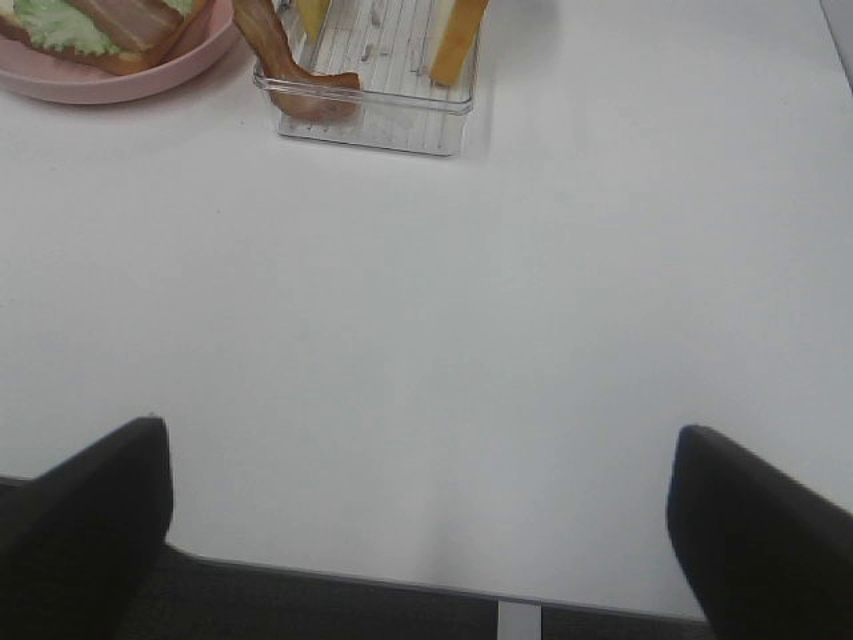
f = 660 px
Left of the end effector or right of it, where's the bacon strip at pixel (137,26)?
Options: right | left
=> left
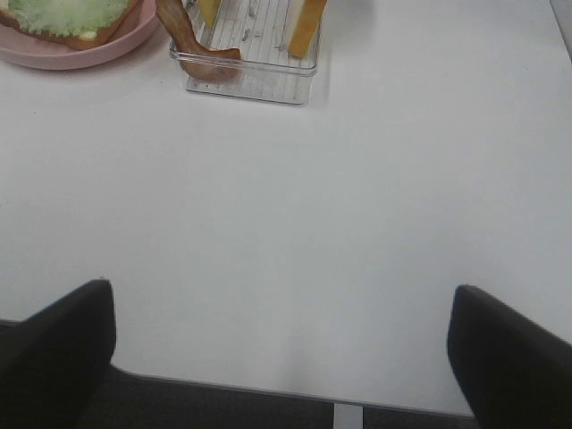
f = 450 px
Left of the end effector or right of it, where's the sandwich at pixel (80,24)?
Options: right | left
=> left
